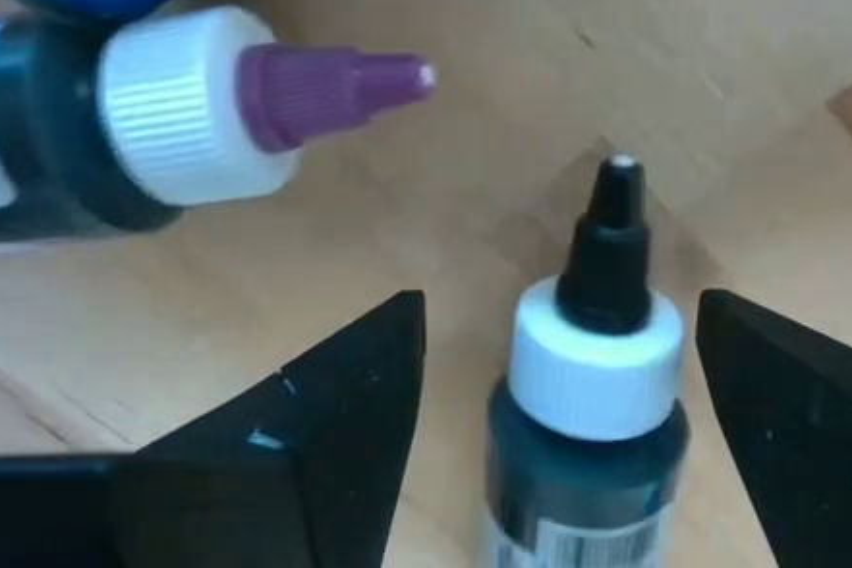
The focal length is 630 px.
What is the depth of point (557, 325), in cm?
9.6
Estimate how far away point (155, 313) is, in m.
0.13
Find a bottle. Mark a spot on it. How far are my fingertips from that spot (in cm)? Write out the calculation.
Where the fingertips would meet: pixel (578, 326), depth: about 10.9 cm
Bottle: pixel (590, 433), depth: about 9.5 cm
Forward = object depth - fingertip depth = 9.5 - 10.9 = -1.4 cm
Right of the fingertips: about 0.0 cm
Down from the fingertips: about 1.4 cm
Distance = sqrt(forward^2 + right^2 + down^2) = sqrt((-1.4)^2 + 0.0^2 + 1.4^2) = 2.0 cm
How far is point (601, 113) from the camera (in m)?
0.10
